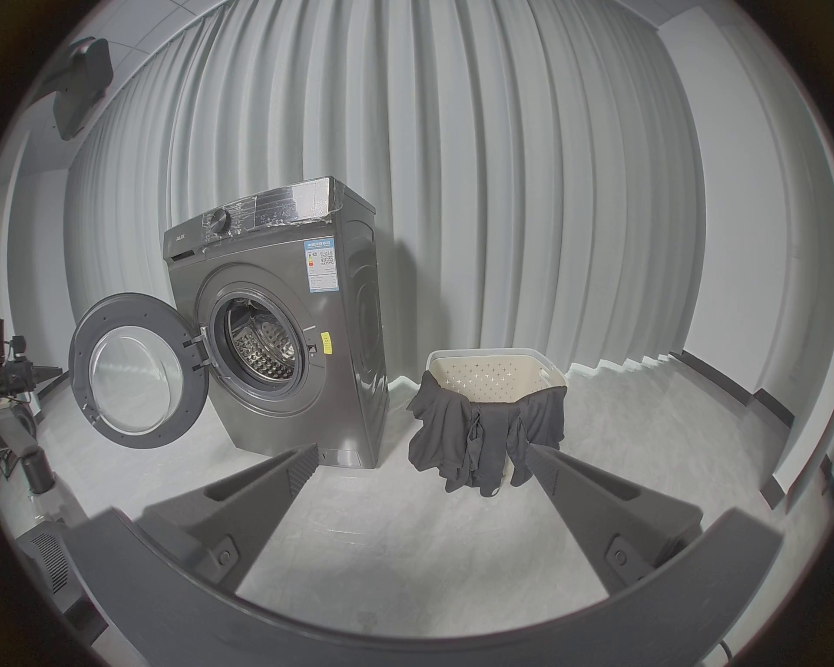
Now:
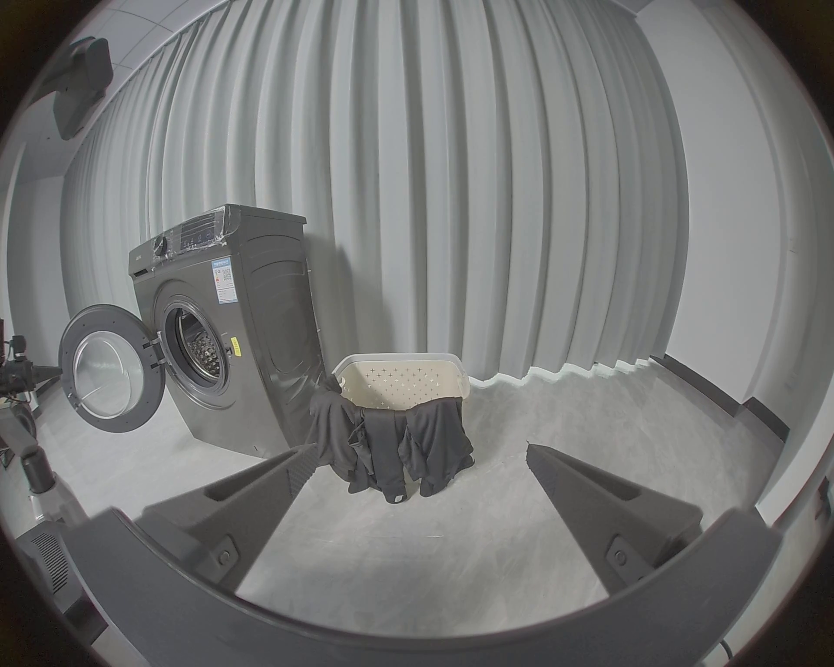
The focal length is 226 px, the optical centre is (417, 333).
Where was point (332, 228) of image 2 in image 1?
[391, 221]
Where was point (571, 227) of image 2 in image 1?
[612, 232]
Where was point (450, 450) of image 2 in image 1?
[549, 439]
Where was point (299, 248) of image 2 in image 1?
[372, 239]
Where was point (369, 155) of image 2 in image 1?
[433, 151]
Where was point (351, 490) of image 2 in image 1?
[448, 489]
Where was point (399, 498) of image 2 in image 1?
[495, 490]
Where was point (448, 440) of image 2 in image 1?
[551, 429]
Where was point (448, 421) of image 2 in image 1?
[554, 409]
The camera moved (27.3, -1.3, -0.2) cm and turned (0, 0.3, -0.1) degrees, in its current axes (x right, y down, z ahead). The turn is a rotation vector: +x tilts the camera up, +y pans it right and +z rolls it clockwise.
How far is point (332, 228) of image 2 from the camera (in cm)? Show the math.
In image 1: (391, 221)
Lens distortion: too large to triangulate
Depth ≈ 94.3 cm
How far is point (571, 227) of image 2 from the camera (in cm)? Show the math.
In image 1: (612, 232)
Lens distortion: too large to triangulate
Depth ≈ 89.0 cm
